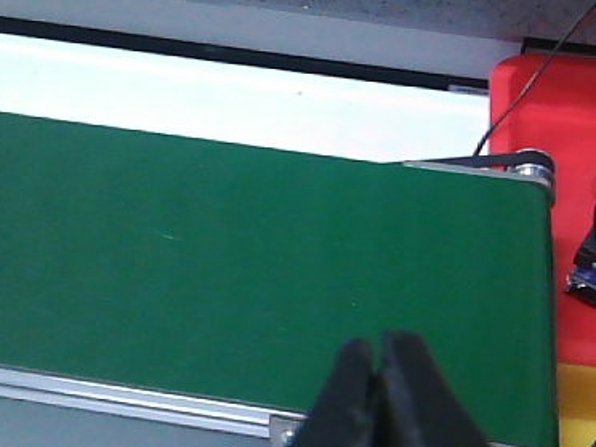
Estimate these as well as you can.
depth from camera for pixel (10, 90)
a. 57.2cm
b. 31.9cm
a

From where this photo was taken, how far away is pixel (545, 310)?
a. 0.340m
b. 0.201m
a

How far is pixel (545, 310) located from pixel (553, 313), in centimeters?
0.5cm

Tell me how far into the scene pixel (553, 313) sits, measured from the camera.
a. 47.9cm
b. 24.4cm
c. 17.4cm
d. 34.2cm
d

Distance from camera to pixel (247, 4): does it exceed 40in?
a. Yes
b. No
b

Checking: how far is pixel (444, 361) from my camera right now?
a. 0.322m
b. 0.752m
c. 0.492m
a

